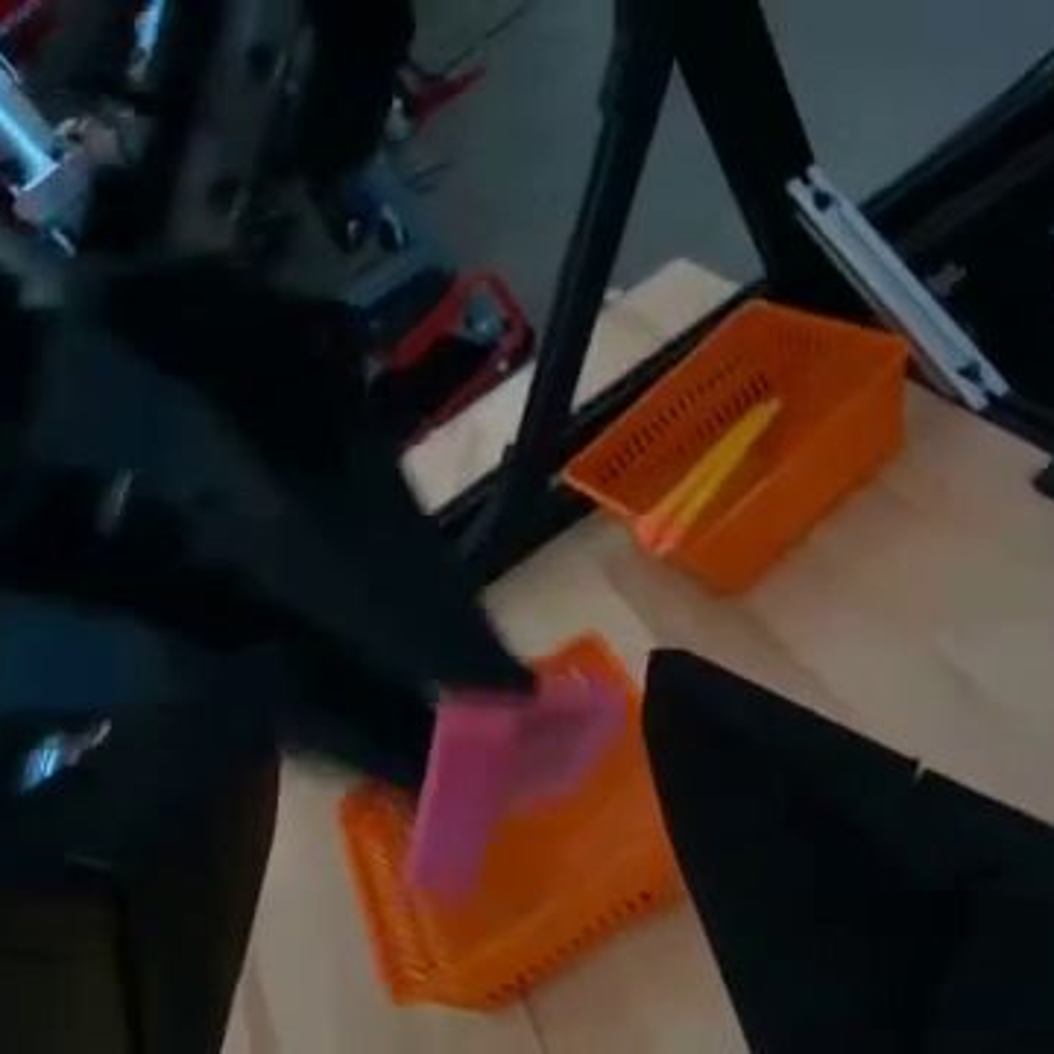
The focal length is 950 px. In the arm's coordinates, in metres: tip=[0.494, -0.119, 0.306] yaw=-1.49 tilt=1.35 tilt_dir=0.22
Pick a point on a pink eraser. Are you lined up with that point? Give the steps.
Pink eraser: at (519, 745)
Going straight down, the gripper lands at: (493, 709)
Offset right in the image ≈ 0.001 m
Offset up in the image ≈ -0.002 m
Image right, in the arm's axes = (cos(yaw), sin(yaw)) = (cos(-1.49), sin(-1.49)) = (0.081, -0.997)
Image up, in the arm's axes = (-sin(yaw), cos(yaw)) = (0.997, 0.081)
Move = offset right × image right + offset up × image up = 0.001 × (0.081, -0.997) + (-0.002) × (0.997, 0.081) = (-0.002, -0.001) m
Target = tip + move = (0.494, -0.119) + (-0.002, -0.001) = (0.492, -0.120) m
Distance to move = √((-0.002)² + (-0.001)²) = 0.002 m
Lined up (within 0.02 m)? 0.002 < 0.02, so yes
